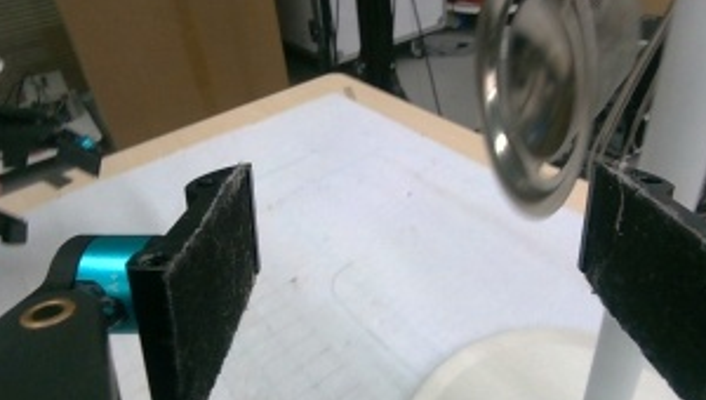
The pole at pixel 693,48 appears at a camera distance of 5 in.
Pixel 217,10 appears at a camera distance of 75 in.
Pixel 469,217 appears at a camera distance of 19 in.
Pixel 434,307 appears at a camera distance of 16 in.
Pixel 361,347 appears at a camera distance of 15 in.
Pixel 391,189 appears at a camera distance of 21 in.
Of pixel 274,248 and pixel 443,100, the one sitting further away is pixel 443,100.
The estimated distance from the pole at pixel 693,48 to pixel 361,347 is 12 in.
